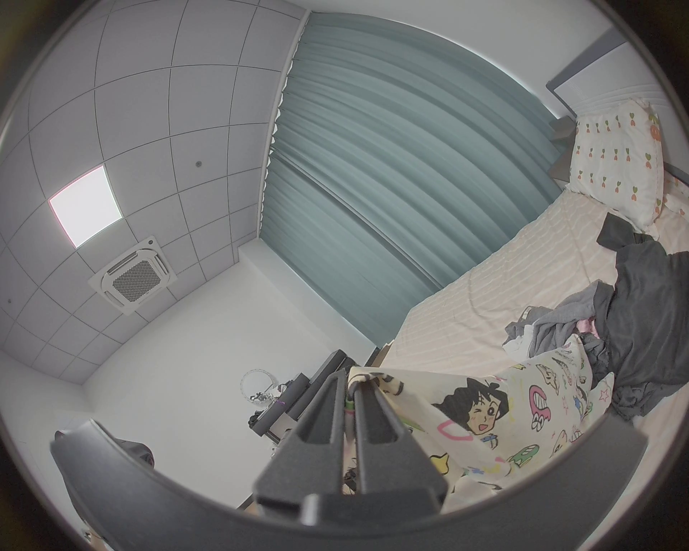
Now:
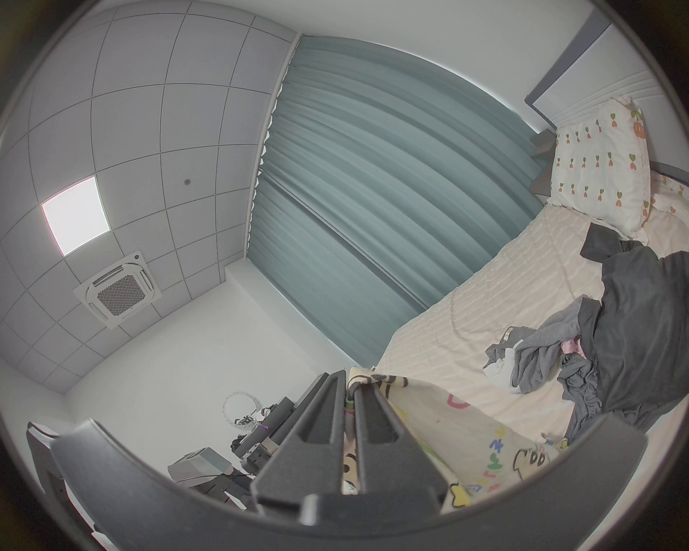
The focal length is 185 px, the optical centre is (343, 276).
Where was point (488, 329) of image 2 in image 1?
[506, 308]
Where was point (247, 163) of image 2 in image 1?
[258, 142]
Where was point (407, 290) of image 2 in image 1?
[423, 269]
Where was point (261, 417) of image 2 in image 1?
[277, 393]
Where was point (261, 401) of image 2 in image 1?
[277, 378]
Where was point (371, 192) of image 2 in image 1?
[389, 169]
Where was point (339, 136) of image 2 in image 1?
[355, 113]
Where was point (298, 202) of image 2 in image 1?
[313, 180]
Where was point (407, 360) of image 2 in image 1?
[424, 337]
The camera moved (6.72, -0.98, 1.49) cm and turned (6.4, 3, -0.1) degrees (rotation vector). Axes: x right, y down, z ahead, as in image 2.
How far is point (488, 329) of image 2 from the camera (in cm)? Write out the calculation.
Same point in image 1: (506, 308)
Lens distortion: too large to triangulate
Depth: about 63.4 cm
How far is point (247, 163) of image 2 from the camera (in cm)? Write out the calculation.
Same point in image 1: (258, 142)
Lens distortion: too large to triangulate
Depth: about 191.1 cm
